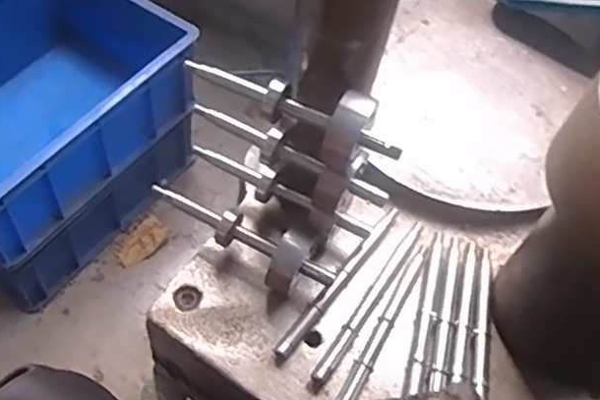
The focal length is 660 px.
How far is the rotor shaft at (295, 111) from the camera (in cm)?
44.7
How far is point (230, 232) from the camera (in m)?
0.49
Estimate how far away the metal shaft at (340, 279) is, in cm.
52.0
